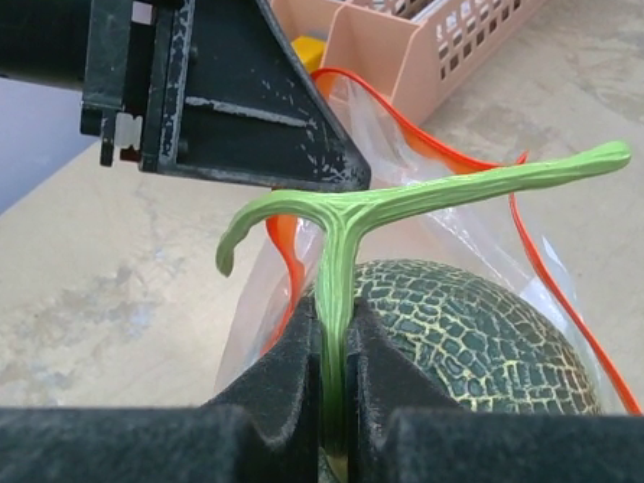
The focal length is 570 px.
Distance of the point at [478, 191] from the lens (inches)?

5 inches.

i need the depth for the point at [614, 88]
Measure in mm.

475 millimetres.

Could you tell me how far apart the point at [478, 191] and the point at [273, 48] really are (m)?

0.10 metres.

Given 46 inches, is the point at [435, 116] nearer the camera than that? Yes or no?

Yes.

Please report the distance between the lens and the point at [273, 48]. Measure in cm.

19 centimetres.

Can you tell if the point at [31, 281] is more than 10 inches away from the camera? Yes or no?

Yes.

